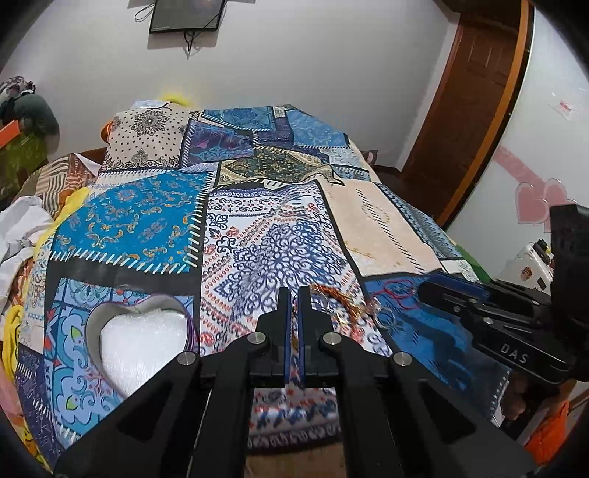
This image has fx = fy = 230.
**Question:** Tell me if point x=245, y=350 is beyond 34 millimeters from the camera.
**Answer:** Yes.

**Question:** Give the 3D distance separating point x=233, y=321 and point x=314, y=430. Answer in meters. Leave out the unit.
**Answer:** 0.104

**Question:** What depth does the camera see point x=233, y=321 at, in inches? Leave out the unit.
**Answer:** 6.6

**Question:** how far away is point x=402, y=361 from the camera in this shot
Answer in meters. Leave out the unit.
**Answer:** 0.063

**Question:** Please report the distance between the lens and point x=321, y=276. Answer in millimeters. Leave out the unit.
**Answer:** 204

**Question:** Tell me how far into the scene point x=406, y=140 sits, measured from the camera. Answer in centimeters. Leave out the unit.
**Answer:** 191.1

